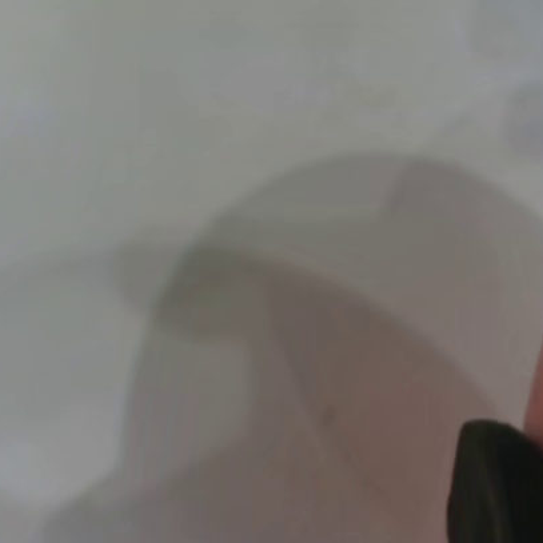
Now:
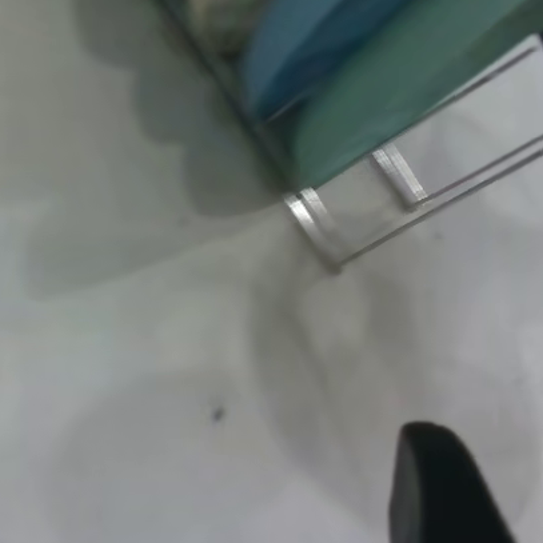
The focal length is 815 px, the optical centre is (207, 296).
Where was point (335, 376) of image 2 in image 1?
out of view
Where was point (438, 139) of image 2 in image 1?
out of view
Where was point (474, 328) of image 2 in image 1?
out of view
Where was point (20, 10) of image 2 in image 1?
out of view
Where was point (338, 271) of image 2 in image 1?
out of view
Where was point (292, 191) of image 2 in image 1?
out of view
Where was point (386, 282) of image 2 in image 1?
out of view
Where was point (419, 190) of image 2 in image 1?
out of view
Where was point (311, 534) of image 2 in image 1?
out of view
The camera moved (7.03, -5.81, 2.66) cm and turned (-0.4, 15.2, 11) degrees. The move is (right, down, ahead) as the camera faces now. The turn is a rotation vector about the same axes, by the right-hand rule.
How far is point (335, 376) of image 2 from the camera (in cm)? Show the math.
In image 1: out of view, so can't triangulate
Estimated depth ≈ 35.0 cm
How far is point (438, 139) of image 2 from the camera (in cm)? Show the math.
In image 1: out of view, so can't triangulate
Estimated depth ≈ 48.3 cm
